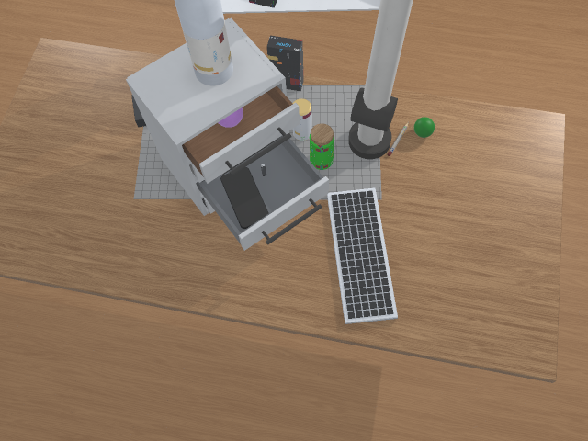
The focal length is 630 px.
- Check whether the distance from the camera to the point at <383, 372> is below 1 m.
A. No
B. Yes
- A.
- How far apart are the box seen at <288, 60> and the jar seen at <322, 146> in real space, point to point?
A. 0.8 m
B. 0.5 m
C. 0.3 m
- C.
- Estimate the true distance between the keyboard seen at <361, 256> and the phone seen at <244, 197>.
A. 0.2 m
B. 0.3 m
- B.
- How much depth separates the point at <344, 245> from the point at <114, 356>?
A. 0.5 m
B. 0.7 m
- B.
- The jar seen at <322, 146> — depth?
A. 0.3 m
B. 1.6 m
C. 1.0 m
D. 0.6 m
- B.
